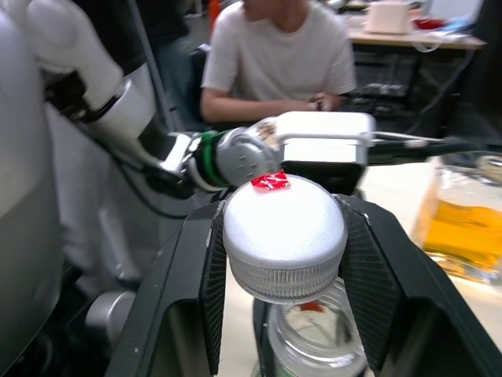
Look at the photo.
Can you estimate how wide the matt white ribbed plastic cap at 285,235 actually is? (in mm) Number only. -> 32
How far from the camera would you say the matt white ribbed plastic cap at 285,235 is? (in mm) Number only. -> 78
